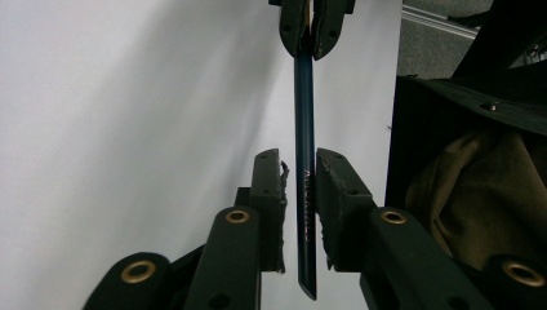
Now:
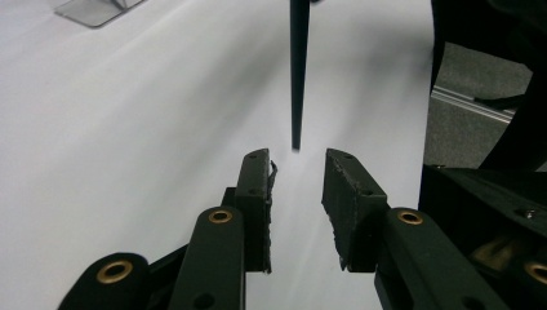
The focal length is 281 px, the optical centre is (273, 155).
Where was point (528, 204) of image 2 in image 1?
[493, 100]
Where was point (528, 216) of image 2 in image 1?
[492, 108]
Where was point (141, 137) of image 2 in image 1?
[99, 55]
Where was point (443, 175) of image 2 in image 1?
[415, 82]
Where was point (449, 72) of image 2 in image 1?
out of view
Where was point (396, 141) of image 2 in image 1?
[369, 40]
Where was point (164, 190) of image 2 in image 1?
[134, 106]
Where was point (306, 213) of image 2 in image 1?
[283, 115]
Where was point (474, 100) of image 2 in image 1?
[447, 18]
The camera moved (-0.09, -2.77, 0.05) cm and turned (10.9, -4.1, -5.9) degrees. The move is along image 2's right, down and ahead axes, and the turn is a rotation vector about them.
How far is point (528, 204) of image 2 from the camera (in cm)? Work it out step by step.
Match in image 1: (493, 100)
Lens distortion: small
Without the rotation = (493, 100) rotated by (-10.9, 4.1, 5.9) degrees = (527, 177)
Disparity in y = 177 - 204 = -27 px
Pixels from centre = 177 - 155 = 22 px
Depth = (focal length * move down - pixels from centre * move ahead) / disparity = (281 * (-2.77) - 22 * 0.05) / (-27) = (-778.37 - 1.1) / (-27) = -779.47 / (-27) = 28.9 cm
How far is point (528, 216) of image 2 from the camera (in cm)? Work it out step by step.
Match in image 1: (492, 108)
Lens distortion: small
Without the rotation = (492, 108) rotated by (-10.9, 4.1, 5.9) degrees = (526, 186)
Disparity in y = 186 - 216 = -30 px
Pixels from centre = 186 - 155 = 31 px
Depth = (focal length * move down - pixels from centre * move ahead) / disparity = (281 * (-2.77) - 31 * 0.05) / (-30) = (-778.37 - 1.55) / (-30) = -779.92 / (-30) = 26.0 cm
